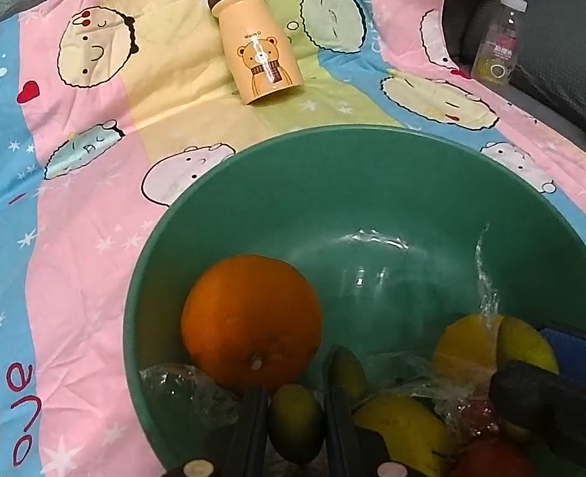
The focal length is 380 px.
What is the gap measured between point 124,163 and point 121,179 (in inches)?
1.13

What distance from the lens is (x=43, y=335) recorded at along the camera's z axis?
20.8cm

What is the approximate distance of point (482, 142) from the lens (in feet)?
1.190

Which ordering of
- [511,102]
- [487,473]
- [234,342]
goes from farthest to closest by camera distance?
[511,102] → [234,342] → [487,473]

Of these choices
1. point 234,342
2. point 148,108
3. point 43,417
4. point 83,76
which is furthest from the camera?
point 148,108

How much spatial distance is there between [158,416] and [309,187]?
145 millimetres

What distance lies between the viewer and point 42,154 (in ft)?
1.178

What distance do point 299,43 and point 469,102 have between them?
229mm

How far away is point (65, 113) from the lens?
348 millimetres

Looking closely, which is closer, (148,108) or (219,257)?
(219,257)

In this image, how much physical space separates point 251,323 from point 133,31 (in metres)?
0.376

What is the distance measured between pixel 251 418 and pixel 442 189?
169 mm

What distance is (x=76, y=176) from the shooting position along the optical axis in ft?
1.096

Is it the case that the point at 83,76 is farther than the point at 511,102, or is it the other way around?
the point at 511,102

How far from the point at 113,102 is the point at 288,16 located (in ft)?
0.758

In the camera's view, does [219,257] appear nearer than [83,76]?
Yes

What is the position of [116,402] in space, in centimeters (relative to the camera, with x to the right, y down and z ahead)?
(-10.0, 8.7, 17.9)

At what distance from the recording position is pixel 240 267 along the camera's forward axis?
0.160 meters

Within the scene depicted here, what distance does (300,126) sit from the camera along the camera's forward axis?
356 millimetres

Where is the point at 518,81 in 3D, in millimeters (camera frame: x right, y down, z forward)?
(368, -280, 514)

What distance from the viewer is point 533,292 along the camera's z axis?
17.6 centimetres

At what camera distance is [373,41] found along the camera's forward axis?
49.3 cm

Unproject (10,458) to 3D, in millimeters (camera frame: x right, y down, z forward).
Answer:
(-176, 123, 152)
